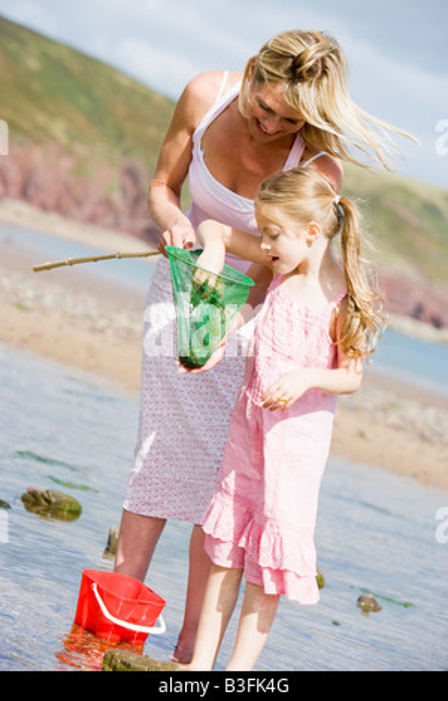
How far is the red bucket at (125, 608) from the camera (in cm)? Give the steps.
Edges: (76, 606), (165, 606)
True size ≈ 30.1 cm
Size in pixels = 165 − 76 = 89 px
Focal length ≈ 2250 px
Depth = focal length × true size ÷ size in pixels = 2250 × 30.1 ÷ 89 = 761.0 cm
